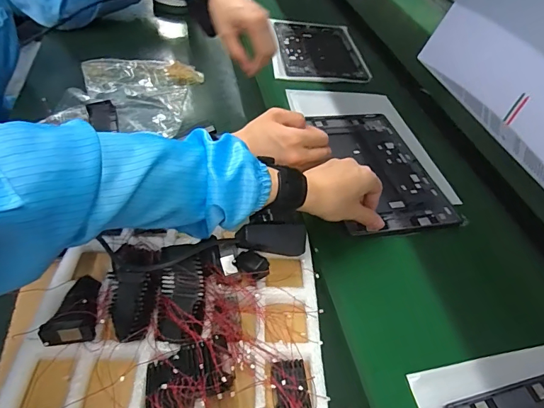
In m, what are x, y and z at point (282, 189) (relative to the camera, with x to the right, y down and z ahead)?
(0.011, -0.014, 0.391)

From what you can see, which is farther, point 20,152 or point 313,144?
point 313,144

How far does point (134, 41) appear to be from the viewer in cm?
83.6

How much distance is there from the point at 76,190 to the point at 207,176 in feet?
0.350

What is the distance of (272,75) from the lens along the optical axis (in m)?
0.761

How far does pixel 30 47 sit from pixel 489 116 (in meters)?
0.824

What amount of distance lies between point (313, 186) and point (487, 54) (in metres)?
0.322

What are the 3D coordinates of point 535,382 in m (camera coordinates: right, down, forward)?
(0.255, 0.172, 0.388)

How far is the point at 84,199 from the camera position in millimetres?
271

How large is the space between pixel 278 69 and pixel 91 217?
0.548 m

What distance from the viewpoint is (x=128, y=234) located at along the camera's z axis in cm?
42.6

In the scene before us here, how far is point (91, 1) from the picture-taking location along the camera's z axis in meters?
0.750

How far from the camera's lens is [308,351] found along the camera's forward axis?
35.2cm

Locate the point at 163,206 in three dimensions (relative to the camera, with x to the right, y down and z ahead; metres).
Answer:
(-0.090, 0.002, 0.333)

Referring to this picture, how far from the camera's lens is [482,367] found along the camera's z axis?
0.393 m

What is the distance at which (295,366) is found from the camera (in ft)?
1.120

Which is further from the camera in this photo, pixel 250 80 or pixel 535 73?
pixel 250 80

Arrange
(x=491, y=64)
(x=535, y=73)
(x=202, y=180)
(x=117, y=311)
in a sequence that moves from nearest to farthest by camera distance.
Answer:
(x=202, y=180) < (x=117, y=311) < (x=535, y=73) < (x=491, y=64)

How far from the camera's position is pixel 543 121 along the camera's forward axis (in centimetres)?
44.8

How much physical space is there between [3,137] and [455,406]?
416mm

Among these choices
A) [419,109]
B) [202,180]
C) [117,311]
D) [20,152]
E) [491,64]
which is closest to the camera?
[20,152]

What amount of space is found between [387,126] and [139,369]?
0.535 metres

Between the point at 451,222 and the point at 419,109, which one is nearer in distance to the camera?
the point at 451,222
